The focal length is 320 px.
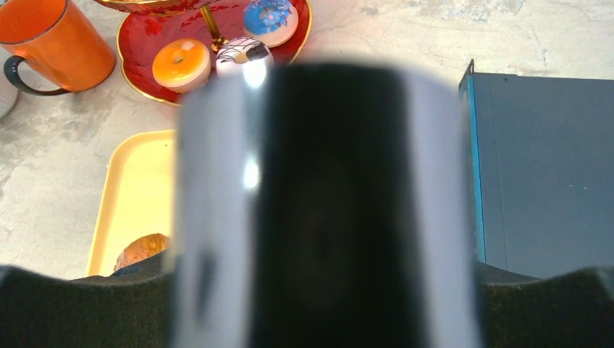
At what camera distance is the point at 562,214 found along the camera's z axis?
0.247 meters

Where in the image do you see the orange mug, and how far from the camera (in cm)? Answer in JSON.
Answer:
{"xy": [51, 40], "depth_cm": 33.2}

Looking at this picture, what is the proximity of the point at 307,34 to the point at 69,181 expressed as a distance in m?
0.318

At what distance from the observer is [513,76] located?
30.0cm

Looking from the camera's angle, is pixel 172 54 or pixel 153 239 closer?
pixel 153 239

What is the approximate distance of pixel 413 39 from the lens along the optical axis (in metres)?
0.386

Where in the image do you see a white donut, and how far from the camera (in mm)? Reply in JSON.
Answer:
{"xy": [242, 52], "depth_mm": 355}

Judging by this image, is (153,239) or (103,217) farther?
(103,217)

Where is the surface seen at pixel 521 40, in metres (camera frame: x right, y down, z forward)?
(0.249, -0.166, 0.371)

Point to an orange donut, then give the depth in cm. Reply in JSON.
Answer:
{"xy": [181, 61], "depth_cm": 35.9}

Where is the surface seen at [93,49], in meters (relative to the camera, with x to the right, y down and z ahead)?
(-0.265, -0.156, 0.374)

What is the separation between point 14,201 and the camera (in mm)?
346

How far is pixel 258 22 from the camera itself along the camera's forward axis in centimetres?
36.9

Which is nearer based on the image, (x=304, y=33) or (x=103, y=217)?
(x=103, y=217)

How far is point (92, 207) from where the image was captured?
33.5cm

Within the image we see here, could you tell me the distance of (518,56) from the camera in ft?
1.190

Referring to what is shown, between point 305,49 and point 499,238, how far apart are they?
30.1 cm

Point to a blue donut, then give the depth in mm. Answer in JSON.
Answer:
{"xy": [269, 16], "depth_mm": 368}

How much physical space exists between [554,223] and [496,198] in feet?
0.151

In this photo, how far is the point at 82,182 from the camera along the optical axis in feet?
1.144

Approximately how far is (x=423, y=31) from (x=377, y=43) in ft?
0.195
